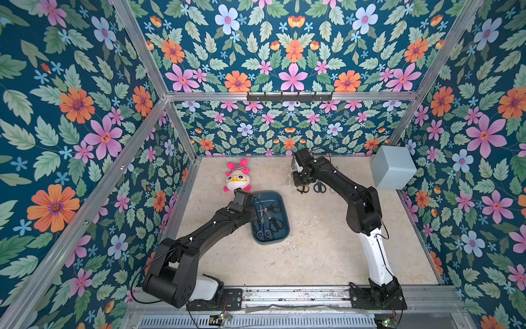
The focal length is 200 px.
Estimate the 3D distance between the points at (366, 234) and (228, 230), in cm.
42.3
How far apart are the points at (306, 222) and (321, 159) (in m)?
0.346
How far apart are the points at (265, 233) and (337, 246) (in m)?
0.325
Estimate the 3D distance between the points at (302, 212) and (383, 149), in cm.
53.7
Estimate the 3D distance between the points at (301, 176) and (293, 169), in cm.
16.6
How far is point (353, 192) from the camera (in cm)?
60.9
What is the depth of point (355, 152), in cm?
125.6
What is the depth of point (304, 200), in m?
1.041
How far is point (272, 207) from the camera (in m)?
0.983
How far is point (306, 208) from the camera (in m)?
1.003
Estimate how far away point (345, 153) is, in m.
1.257
